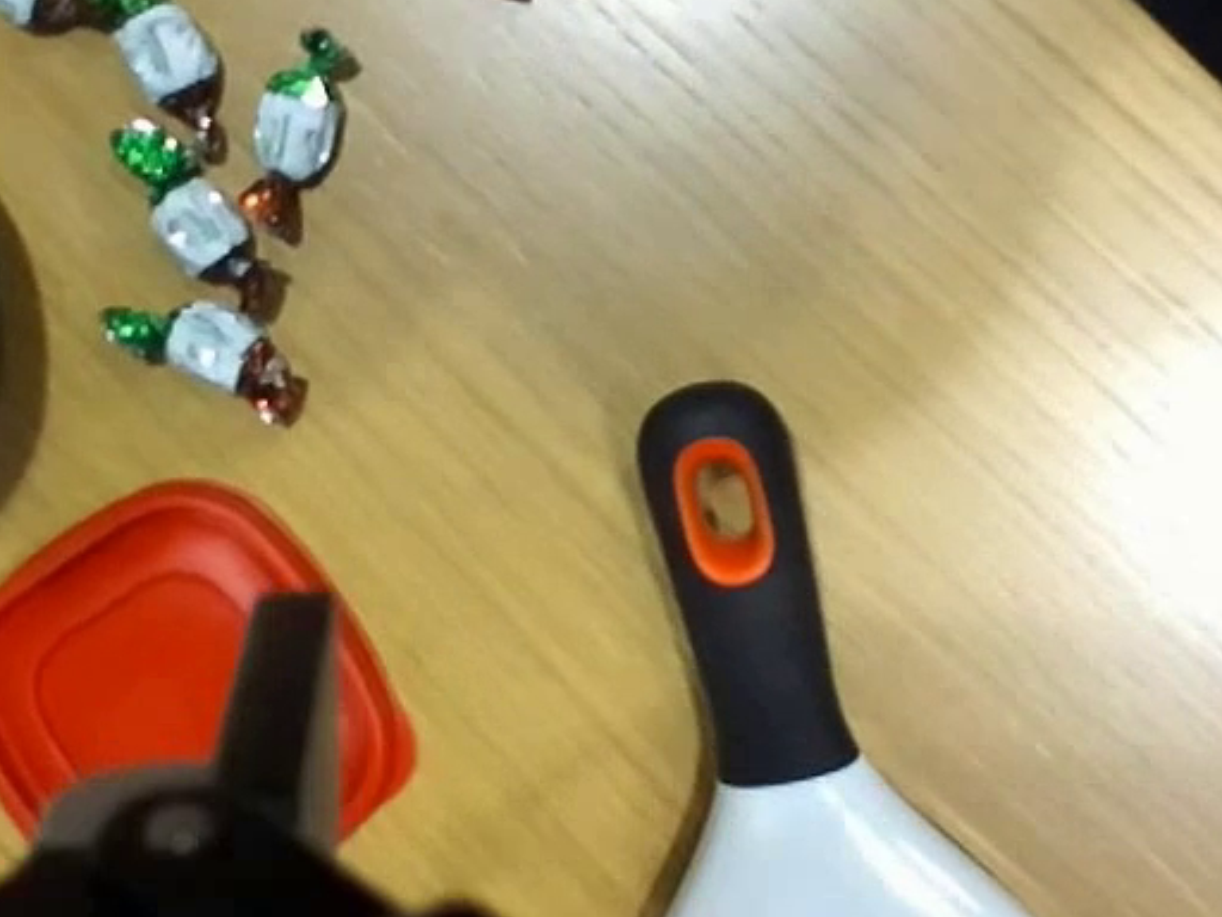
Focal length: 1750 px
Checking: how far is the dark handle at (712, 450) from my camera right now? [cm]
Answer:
about 42.8 centimetres
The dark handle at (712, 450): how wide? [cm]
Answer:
about 3.4 centimetres
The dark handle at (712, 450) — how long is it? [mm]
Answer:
about 106 millimetres
